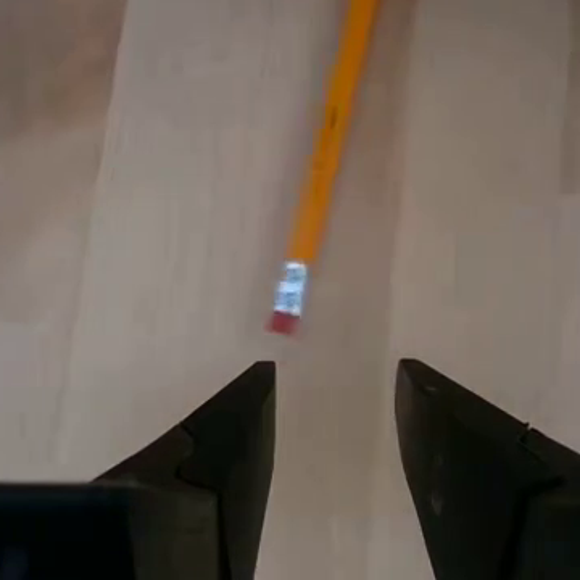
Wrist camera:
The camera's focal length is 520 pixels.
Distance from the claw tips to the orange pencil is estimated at 63mm.
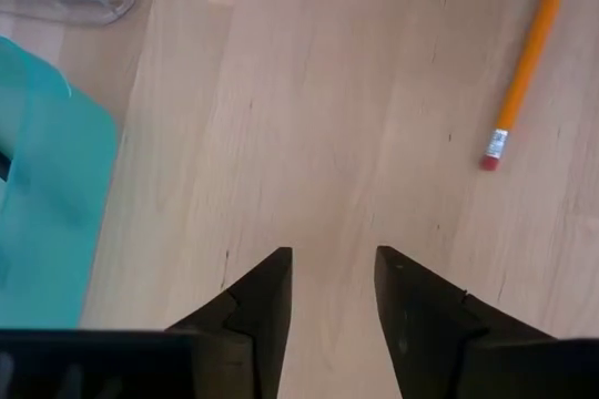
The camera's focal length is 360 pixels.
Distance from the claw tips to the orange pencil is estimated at 171mm.
